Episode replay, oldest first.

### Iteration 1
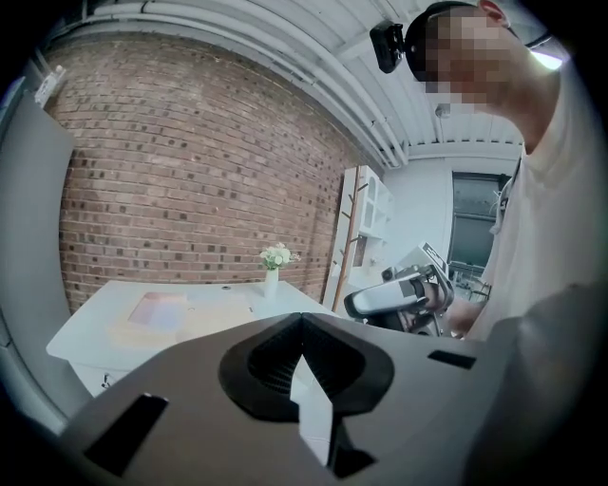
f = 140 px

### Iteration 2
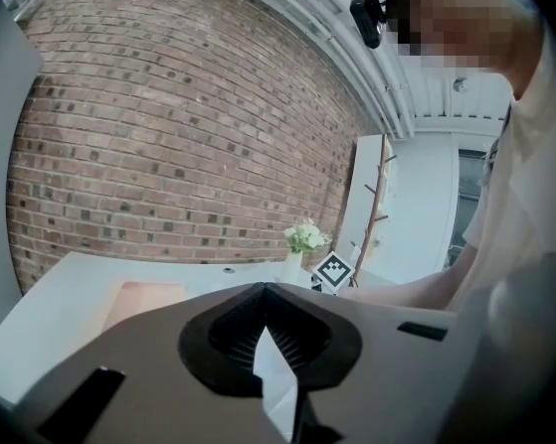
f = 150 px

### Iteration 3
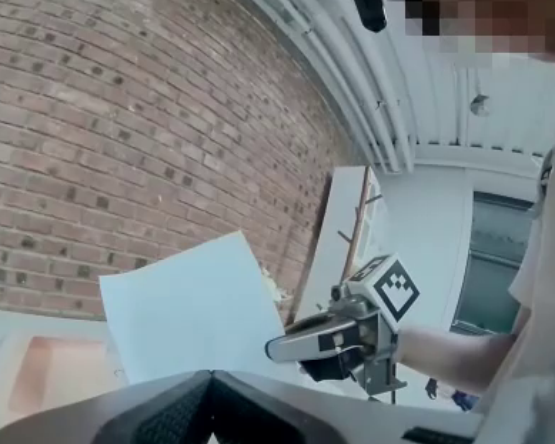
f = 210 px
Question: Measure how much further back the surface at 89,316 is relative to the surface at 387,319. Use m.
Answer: approx. 0.27 m

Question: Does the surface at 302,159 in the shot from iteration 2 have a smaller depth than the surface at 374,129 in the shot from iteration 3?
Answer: yes

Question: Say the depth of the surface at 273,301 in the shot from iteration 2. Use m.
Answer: approx. 0.10 m

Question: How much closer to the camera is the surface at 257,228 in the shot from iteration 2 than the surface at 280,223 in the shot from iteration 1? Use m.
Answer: 0.26 m

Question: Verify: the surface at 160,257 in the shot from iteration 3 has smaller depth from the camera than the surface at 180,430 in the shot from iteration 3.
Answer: no

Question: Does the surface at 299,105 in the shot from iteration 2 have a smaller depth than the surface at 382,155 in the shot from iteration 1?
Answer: yes

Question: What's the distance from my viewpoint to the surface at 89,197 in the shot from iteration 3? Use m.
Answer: approx. 0.51 m

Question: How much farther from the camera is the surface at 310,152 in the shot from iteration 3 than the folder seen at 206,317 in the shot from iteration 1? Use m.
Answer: 1.04 m

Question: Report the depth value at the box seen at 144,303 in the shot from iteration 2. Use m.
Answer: approx. 0.32 m

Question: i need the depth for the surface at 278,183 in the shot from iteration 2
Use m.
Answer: approx. 0.87 m

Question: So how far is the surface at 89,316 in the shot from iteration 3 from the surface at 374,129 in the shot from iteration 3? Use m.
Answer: approx. 2.76 m

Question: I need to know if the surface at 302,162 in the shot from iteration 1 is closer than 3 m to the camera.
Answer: yes

